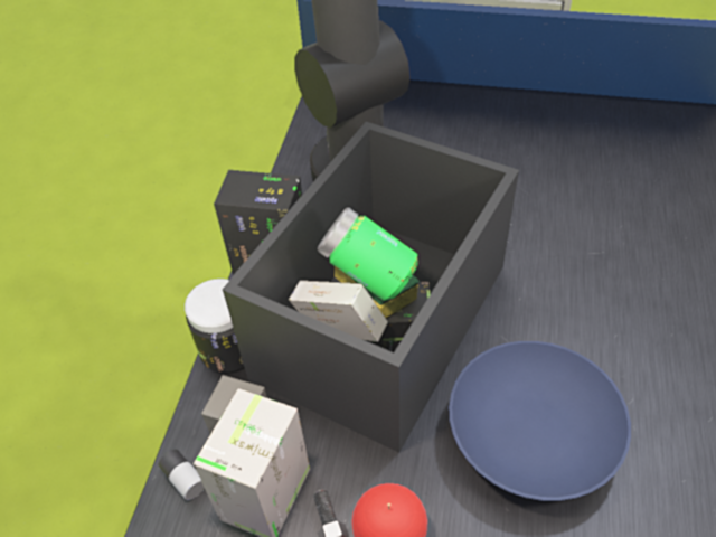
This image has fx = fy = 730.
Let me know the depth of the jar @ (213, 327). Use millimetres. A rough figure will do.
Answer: 800
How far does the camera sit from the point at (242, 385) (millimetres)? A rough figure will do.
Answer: 798
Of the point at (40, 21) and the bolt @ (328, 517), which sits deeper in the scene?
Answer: point at (40, 21)
